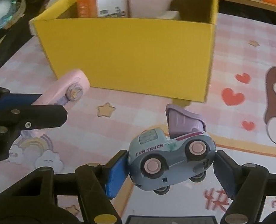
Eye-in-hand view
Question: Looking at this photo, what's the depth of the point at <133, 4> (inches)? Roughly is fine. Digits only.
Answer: 14

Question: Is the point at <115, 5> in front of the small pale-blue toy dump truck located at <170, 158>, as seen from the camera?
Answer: no

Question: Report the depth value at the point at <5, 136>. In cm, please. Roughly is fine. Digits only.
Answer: 11

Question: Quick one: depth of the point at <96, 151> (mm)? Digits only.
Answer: 266

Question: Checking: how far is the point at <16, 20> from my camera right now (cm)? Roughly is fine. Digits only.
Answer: 48

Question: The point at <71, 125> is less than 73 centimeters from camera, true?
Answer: yes

